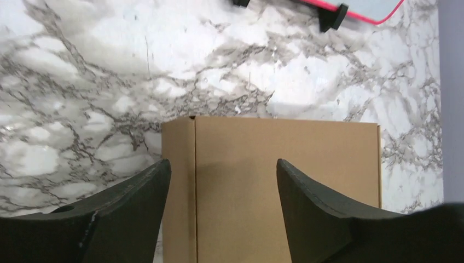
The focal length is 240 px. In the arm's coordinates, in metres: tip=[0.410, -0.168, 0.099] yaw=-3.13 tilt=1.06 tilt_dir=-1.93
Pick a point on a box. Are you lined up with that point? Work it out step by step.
Box: at (224, 228)
Spot straight below the gripper: (208, 163)
Error right in the picture ≈ 0.014 m
Error up in the picture ≈ -0.047 m
Picture right, in the arm's axes = (cos(yaw), sin(yaw)) = (cos(-3.13), sin(-3.13)) = (-1.000, -0.012)
Picture up, in the arm's axes = (-sin(yaw), cos(yaw)) = (0.012, -1.000)
Move = error right × picture right + error up × picture up = 0.014 × (-1.000, -0.012) + (-0.047) × (0.012, -1.000) = (-0.015, 0.047) m
New position = tip + move = (0.410, -0.168) + (-0.015, 0.047) = (0.395, -0.121) m
Distance to move = √((-0.015)² + 0.047²) = 0.049 m
Lined up (within 0.02 m)? 0.049 ≥ 0.02, so no
